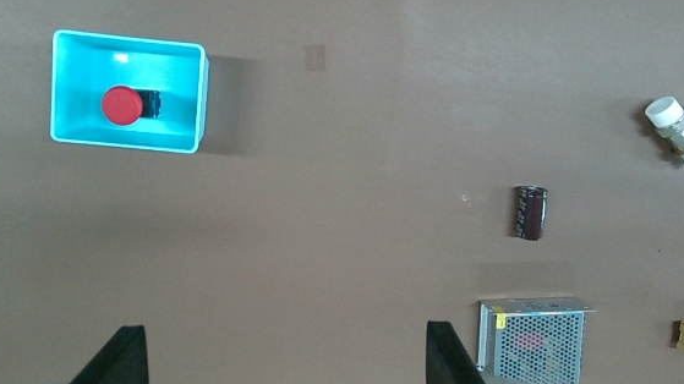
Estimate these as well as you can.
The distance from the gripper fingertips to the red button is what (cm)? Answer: 36.0 cm
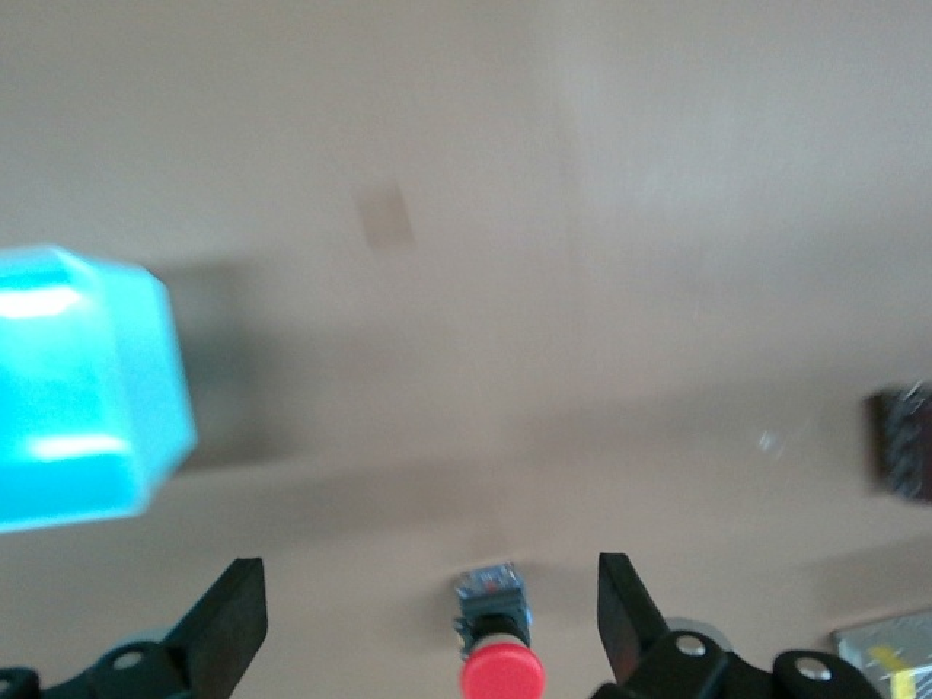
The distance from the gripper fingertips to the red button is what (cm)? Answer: 12.9 cm
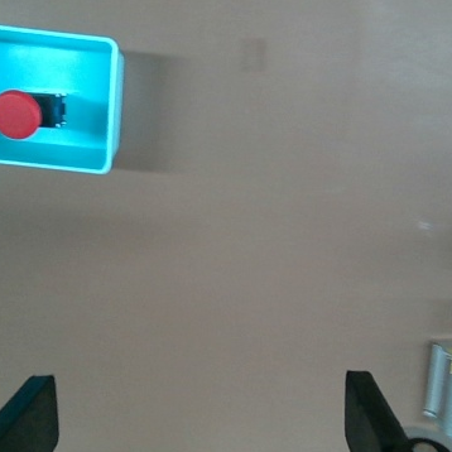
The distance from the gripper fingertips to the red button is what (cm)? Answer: 29.7 cm
